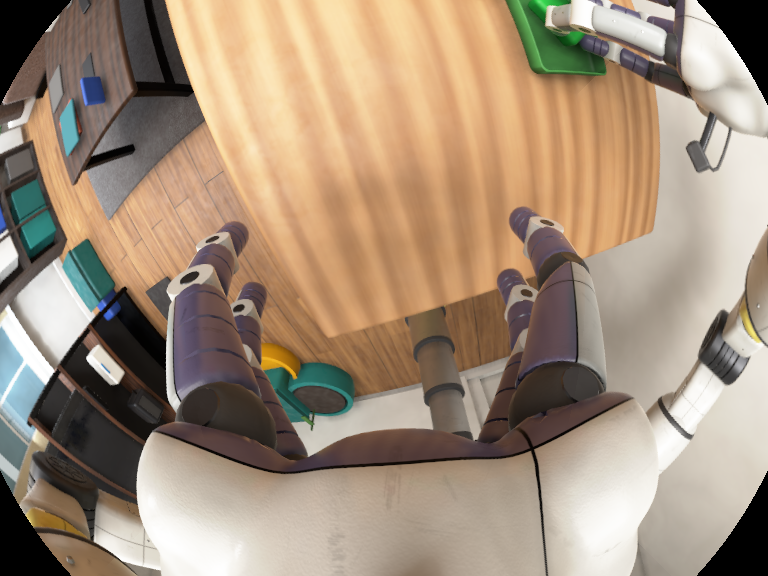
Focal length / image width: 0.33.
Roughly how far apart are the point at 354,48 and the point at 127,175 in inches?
65.69

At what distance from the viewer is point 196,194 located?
102.9 cm

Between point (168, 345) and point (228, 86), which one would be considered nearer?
point (168, 345)

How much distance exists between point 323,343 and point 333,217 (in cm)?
147.2

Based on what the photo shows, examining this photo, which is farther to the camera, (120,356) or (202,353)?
(120,356)

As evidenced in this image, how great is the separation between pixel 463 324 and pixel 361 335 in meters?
0.668

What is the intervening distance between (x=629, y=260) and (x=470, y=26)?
1130 mm

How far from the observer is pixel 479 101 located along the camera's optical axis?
0.723 feet

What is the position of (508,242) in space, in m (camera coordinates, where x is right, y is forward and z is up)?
(0.174, 0.325, 0.063)

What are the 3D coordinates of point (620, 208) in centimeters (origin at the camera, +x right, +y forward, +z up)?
(40.1, 28.7, 13.5)

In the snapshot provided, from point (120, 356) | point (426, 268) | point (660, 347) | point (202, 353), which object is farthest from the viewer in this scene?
point (120, 356)

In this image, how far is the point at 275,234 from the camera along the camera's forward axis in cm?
30.5

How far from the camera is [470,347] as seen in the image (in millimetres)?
1748

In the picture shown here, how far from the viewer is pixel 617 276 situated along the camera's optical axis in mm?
846

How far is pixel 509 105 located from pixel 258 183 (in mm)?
313

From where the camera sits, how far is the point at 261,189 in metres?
0.270

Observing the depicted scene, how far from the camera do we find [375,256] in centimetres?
33.1

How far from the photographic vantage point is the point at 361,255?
1.079 ft

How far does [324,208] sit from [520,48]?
31.8 centimetres

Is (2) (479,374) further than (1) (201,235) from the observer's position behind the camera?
Yes

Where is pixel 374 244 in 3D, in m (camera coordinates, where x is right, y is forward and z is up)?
(-0.012, 0.321, 0.055)

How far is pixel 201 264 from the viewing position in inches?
4.39

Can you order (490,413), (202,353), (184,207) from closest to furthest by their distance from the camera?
(202,353), (490,413), (184,207)
